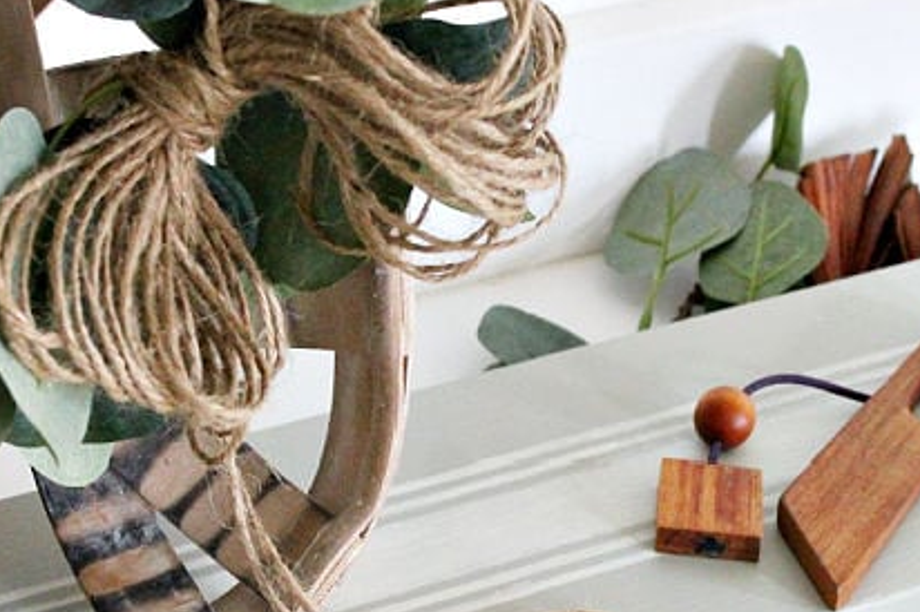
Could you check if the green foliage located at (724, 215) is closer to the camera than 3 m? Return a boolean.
True
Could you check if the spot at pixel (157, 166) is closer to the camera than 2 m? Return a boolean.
True
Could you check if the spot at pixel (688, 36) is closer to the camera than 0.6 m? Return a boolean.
False
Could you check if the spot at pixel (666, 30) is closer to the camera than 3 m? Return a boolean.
True
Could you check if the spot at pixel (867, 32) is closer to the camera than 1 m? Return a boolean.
False
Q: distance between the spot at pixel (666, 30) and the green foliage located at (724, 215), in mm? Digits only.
90
